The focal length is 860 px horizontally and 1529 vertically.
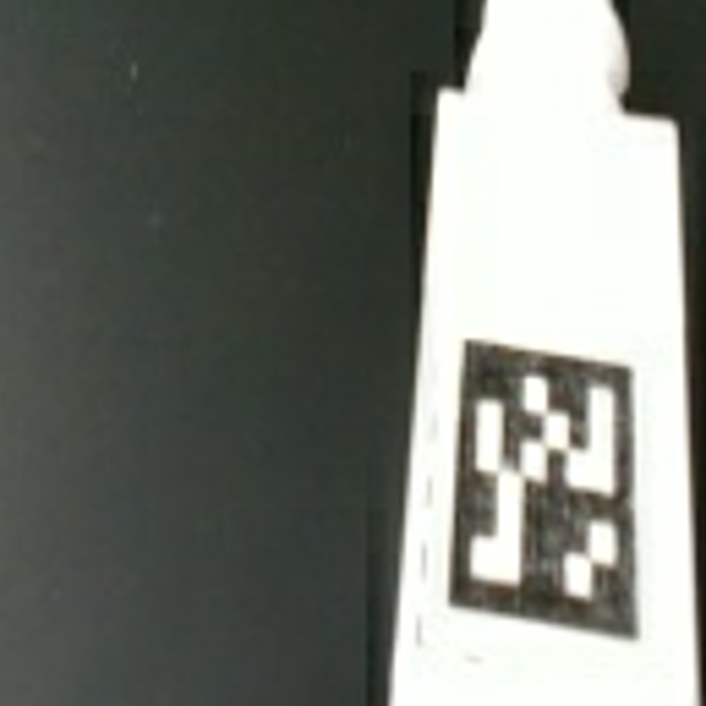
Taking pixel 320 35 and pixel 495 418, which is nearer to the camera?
pixel 495 418

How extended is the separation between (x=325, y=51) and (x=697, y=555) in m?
0.080

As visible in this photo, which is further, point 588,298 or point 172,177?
point 172,177

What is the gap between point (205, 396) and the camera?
0.436 feet

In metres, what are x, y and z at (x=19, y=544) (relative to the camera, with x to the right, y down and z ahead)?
(-0.047, 0.015, 0.126)

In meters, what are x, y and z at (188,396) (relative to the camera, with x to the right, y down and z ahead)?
(-0.025, 0.004, 0.133)

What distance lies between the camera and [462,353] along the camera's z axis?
0.098 meters

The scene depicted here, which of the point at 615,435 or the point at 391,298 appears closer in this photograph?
the point at 615,435

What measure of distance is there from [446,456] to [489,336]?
11 mm

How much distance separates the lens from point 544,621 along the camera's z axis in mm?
86

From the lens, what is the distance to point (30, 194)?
0.488 feet

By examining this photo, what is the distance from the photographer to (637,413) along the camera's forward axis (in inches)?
3.67

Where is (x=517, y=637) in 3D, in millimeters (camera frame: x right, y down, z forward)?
(16, 16, 85)

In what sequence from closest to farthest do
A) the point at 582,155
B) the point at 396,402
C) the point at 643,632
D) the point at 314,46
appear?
the point at 643,632 → the point at 582,155 → the point at 396,402 → the point at 314,46

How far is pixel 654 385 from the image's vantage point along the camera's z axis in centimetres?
9.4

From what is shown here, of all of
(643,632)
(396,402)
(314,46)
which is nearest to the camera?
(643,632)

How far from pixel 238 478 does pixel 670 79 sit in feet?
0.280

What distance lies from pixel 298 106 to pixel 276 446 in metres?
0.039

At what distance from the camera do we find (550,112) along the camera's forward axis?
4.30 inches

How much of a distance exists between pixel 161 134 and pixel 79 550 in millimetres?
46

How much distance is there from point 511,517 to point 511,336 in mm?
14

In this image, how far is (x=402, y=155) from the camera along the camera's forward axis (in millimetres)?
148

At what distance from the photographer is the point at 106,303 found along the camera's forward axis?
0.460 ft
